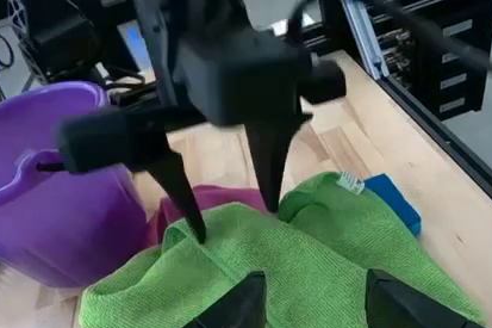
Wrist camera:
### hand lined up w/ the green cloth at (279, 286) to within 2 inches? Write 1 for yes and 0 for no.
0

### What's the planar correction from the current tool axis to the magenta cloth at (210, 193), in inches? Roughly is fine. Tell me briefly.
You'd move 3 inches left and 2 inches down.

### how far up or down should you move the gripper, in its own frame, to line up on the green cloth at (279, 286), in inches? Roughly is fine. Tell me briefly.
Move 3 inches down.

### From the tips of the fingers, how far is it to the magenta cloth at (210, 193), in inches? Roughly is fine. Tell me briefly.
Around 10 inches, I'd say.

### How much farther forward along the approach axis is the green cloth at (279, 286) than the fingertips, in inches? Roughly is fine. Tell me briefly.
Roughly 5 inches ahead of the tips.

